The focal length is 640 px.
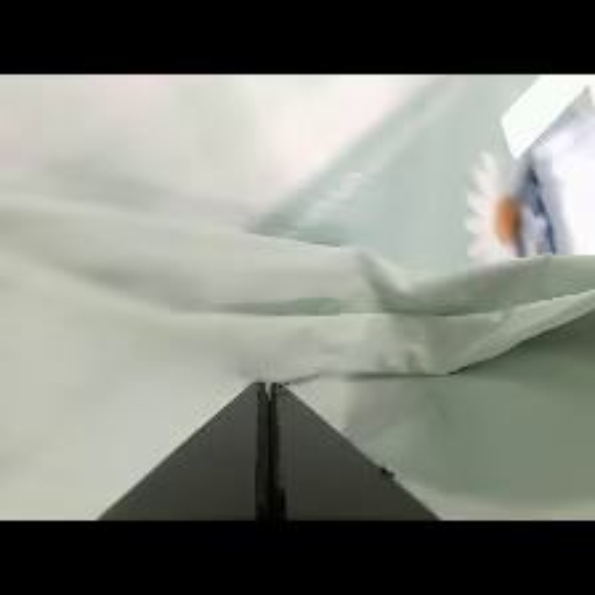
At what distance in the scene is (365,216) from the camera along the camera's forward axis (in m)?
0.418

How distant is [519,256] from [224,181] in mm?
323

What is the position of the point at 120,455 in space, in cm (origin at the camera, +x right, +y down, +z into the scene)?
(-7.9, 7.5, 32.2)

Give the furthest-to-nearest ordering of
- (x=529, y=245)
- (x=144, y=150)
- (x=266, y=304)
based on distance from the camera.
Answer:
1. (x=529, y=245)
2. (x=266, y=304)
3. (x=144, y=150)

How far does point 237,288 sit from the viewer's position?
0.357 m

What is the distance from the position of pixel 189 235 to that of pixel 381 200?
0.503ft

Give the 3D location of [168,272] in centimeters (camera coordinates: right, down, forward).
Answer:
(-5.5, -1.8, 32.5)

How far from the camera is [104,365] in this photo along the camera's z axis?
0.310 meters

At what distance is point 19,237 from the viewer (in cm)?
27.4

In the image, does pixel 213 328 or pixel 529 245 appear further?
pixel 529 245

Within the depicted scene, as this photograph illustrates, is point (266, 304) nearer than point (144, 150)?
No

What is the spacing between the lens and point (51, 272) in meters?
0.287

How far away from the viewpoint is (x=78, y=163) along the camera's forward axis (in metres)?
0.286

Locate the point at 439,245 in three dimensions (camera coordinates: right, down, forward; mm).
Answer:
(121, -46, 476)

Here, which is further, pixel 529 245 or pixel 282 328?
pixel 529 245

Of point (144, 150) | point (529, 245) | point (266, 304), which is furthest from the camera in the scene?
point (529, 245)

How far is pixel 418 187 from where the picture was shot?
0.452 metres

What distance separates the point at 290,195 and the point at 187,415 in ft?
0.457

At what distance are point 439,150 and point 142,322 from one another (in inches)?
10.42

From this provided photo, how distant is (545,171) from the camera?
0.543 meters

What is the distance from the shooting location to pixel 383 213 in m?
0.430

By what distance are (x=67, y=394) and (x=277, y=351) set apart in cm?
13.0

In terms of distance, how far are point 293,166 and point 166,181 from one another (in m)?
0.087
